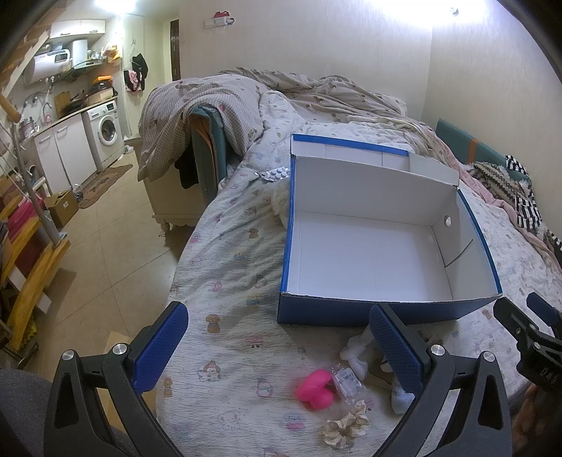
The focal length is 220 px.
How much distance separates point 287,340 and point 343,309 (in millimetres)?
99

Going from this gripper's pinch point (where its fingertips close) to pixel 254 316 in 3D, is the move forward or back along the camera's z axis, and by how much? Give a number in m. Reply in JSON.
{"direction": "forward", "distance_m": 0.158}

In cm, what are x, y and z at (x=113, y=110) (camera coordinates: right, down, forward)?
(-212.7, -166.2, 178.9)

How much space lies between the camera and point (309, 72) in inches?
50.68

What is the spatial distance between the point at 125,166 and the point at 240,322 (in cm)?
250.0

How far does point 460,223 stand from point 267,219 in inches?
15.69

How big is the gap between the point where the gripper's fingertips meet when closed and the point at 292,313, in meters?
0.12

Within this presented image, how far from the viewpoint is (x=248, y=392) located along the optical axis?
0.21 meters

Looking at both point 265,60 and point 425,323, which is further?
point 265,60

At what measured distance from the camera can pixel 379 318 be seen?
0.10m

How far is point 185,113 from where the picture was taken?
0.47 metres

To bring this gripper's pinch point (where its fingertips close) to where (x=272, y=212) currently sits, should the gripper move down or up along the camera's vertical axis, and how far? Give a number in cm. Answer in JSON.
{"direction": "up", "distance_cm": 9.3}

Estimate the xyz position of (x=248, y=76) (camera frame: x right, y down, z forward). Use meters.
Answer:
(-0.218, -1.167, 1.220)

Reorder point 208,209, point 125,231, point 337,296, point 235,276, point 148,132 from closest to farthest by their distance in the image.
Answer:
point 337,296
point 235,276
point 208,209
point 148,132
point 125,231

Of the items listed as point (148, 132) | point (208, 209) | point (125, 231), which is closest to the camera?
point (208, 209)

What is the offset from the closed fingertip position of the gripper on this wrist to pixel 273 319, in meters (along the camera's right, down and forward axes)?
(-0.006, 0.076, 0.158)

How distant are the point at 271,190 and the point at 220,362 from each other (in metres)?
0.42

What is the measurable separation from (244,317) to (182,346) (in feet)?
0.32

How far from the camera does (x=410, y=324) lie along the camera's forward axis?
0.28m

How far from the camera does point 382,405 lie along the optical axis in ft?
0.63

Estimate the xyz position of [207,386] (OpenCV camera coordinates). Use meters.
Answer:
(-0.088, 0.179, 0.210)

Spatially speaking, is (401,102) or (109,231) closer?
(109,231)

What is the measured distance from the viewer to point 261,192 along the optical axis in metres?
0.53

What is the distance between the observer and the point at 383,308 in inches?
3.80

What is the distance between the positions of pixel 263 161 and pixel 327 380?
57.7 centimetres

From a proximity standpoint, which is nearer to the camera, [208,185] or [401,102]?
[208,185]

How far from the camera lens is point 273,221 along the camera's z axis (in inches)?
17.66
